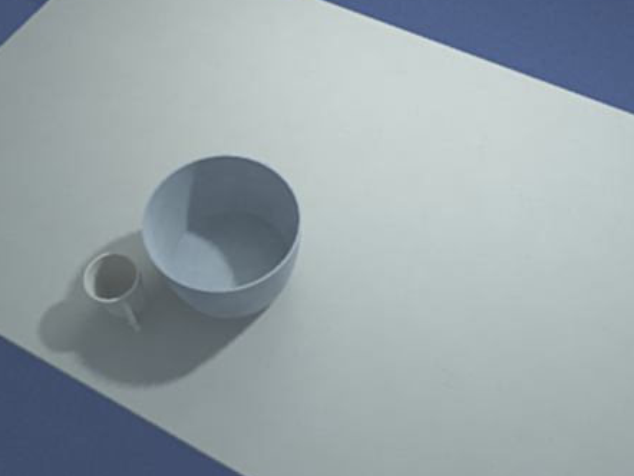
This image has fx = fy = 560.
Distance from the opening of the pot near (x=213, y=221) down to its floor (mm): 145
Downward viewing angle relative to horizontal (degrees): 61
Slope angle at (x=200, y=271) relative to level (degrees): 0
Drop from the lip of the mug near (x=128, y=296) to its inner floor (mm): 86
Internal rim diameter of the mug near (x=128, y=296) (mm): 80
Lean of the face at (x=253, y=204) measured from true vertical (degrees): 11
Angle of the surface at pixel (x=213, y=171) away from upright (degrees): 3
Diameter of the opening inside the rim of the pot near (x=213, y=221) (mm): 239
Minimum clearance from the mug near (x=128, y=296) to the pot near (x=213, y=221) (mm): 27
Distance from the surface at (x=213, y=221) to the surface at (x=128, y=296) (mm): 228
